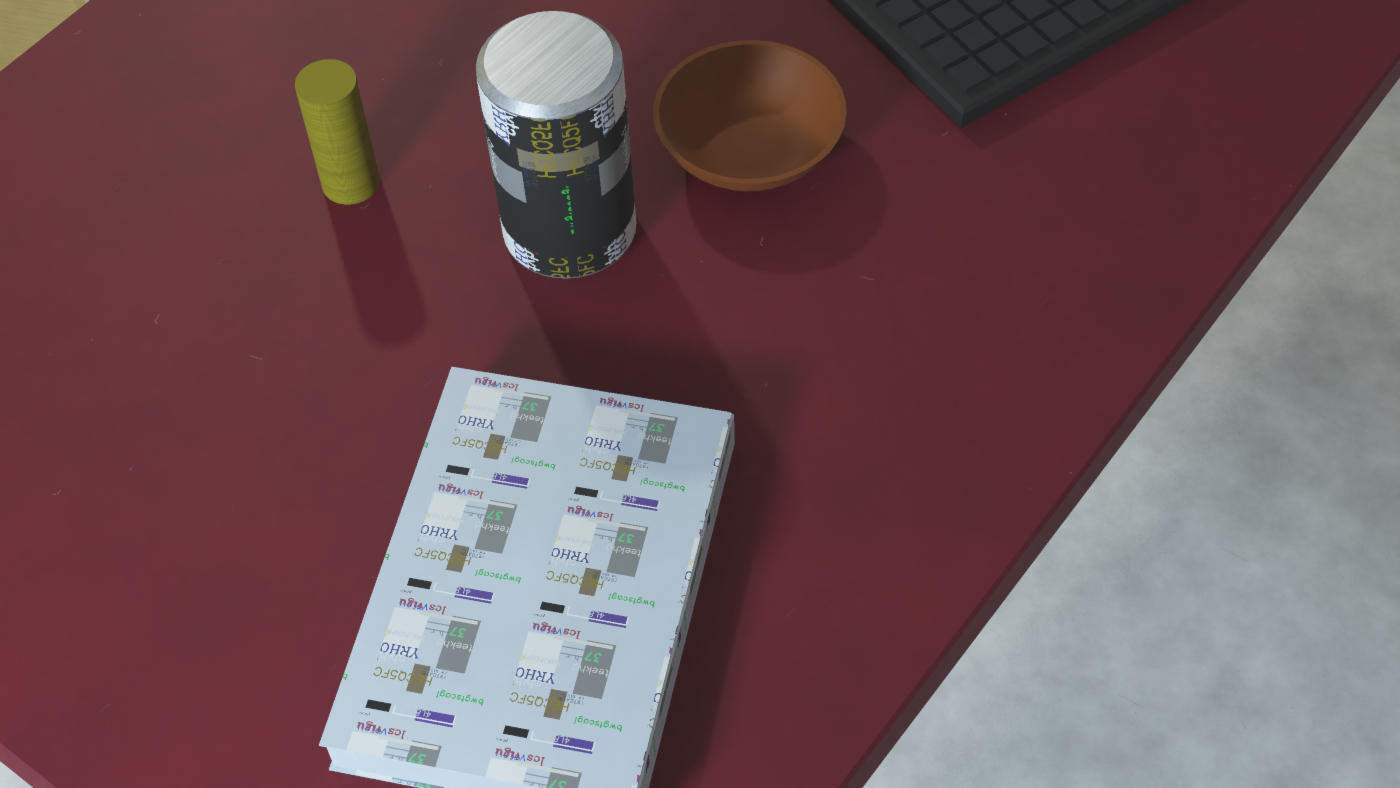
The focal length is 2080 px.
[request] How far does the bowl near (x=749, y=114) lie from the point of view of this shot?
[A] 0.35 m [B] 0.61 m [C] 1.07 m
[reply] C
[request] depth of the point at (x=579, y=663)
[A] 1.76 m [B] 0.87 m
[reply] B
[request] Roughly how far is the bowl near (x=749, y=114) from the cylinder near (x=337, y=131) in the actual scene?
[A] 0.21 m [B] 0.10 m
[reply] A
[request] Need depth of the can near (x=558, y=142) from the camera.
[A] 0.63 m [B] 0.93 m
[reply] B
